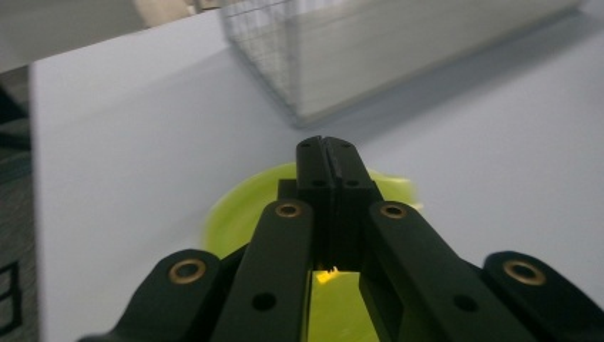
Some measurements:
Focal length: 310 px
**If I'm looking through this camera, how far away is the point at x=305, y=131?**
264 millimeters

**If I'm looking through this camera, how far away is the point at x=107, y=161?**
248 millimeters

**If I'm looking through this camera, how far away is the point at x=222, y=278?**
63 millimeters

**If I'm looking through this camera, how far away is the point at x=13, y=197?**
923 millimeters

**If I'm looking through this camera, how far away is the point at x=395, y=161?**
243 millimeters

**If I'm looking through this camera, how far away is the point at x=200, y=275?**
60 millimeters

